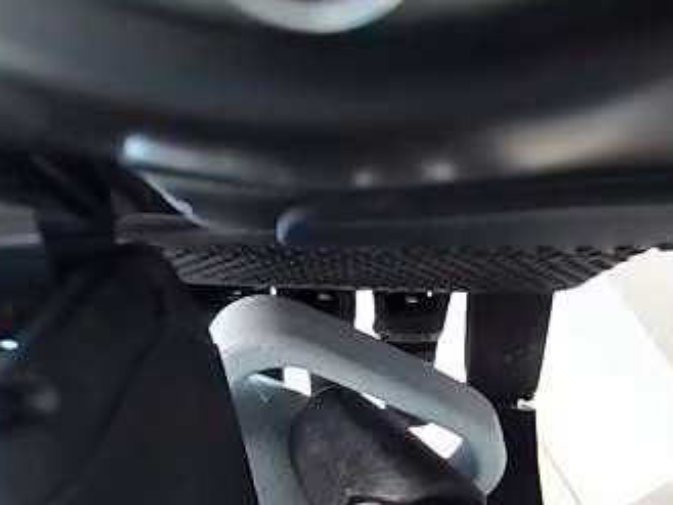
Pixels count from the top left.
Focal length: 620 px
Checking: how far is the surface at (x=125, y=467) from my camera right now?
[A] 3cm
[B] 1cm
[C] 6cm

[C]

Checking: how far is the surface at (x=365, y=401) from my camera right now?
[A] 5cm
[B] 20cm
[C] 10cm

[C]

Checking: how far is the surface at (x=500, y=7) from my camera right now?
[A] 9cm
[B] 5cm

[B]

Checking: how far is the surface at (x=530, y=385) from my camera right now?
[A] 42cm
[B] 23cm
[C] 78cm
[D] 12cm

[D]

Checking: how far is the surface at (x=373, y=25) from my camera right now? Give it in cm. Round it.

5cm

